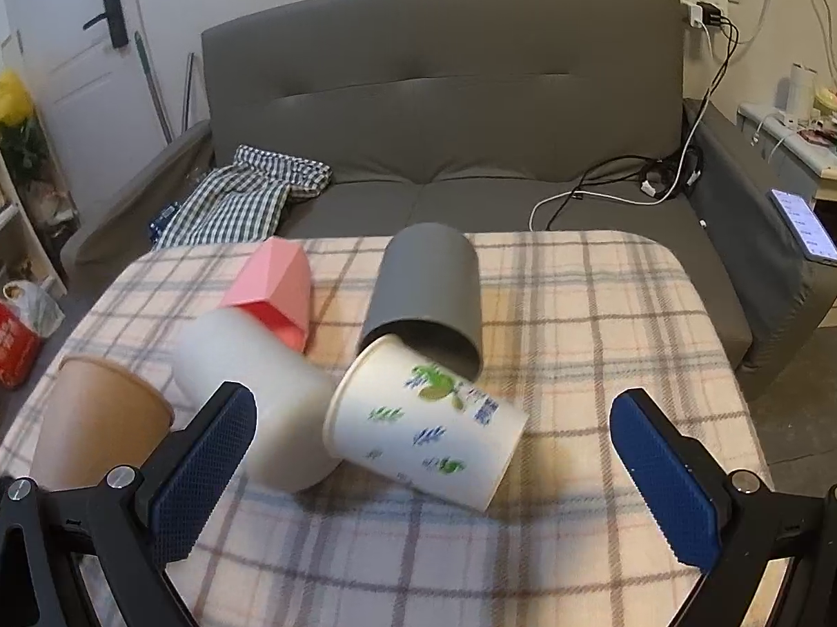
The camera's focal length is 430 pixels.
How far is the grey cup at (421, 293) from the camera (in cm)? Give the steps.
Physical size ≈ 6.5 cm
Edge pixels: (376, 281), (481, 309)
Apparent size = √((481 - 376)² + (309 - 281)²) = 109 px
Distance from the camera = focal length · physical size / apparent size = 430 · 6.5 / 109 = 25.6 cm
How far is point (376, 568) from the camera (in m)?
0.168
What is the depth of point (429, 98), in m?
0.862
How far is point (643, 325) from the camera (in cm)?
27.6
